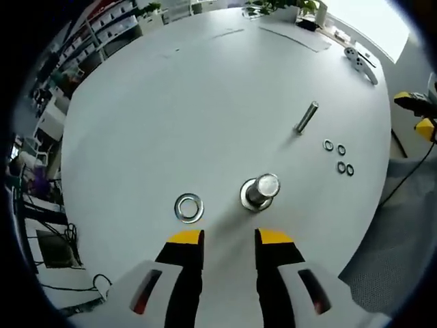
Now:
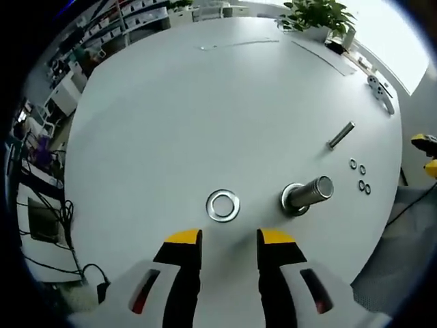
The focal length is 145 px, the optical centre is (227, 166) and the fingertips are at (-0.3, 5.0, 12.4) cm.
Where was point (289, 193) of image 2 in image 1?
[248, 190]
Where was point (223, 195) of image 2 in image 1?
[188, 199]
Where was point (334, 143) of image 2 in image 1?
[301, 127]
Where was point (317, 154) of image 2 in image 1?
[284, 142]
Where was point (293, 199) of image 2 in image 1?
[250, 196]
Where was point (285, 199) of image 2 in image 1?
[244, 197]
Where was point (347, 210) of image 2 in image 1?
[326, 197]
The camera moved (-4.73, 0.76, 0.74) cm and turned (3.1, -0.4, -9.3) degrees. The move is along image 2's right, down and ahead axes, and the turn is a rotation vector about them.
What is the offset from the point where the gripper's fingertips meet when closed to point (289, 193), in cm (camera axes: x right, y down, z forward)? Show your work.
Same point in image 1: (248, 190)
Lens distortion: too large to triangulate
Depth by eye ≈ 14.2 cm
Right of the camera ≈ 6.6 cm
Down from the camera ≈ 2.9 cm
From the fingertips = (right, down, depth) - fingertips = (6.6, 2.9, 14.2) - (-0.3, 5.0, 12.4) = (6.9, -2.1, 1.8) cm
Between the fingers? no
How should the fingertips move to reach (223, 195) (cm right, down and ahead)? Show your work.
Same point in image 1: (188, 199)
Lens distortion: small
With the camera's turn undone = (188, 199) rotated by (-3.1, 0.4, 9.3) degrees = (183, 200)
Disparity in x = 183 - 223 = -40 px
Pixels from centre = 183 - 227 = -44 px
Depth = (focal length * move right - pixels from centre * move ahead) / disparity = (145 * (-4.73) - (-44) * 0.74) / (-40) = (-685.85 - (-32.56)) / (-40) = -653.29 / (-40) = 16.3 cm
Right of the camera = (x - centre x) * depth / focal length = (223 - 227) * 16.3 / 145 = -0.4 cm
Down from the camera = (y - centre y) * depth / focal length = (195 - 166) * 16.3 / 145 = 3.3 cm
From the fingertips = (right, down, depth) - fingertips = (-0.4, 3.3, 16.3) - (-0.3, 5.0, 12.4) = (-0.1, -1.7, 3.9) cm
Between the fingers? no
